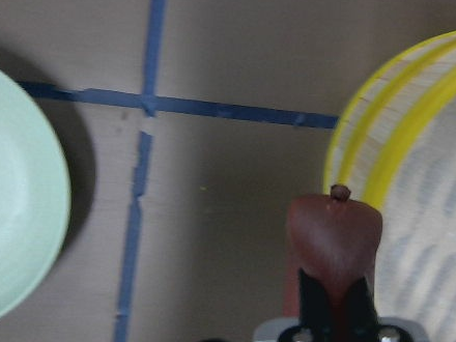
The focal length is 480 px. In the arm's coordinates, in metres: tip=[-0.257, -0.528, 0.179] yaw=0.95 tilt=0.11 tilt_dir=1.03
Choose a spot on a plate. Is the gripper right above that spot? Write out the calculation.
Plate: pixel (13, 170)
Where the gripper would land: (285, 180)
Gap right in the image ≈ -0.185 m
Gap up in the image ≈ 0.016 m
Image right, in the arm's axes = (cos(yaw), sin(yaw)) = (cos(0.95), sin(0.95)) = (0.582, 0.813)
Image up, in the arm's axes = (-sin(yaw), cos(yaw)) = (-0.813, 0.582)
Move = gap right × image right + gap up × image up = -0.185 × (0.582, 0.813) + 0.016 × (-0.813, 0.582) = (-0.121, -0.141) m
Goal = tip + move = (-0.257, -0.528) + (-0.121, -0.141) = (-0.378, -0.669) m
Length of the move = √((-0.121)² + (-0.141)²) = 0.186 m
Lined up (within 0.02 m)? 0.186 ≥ 0.02, so no
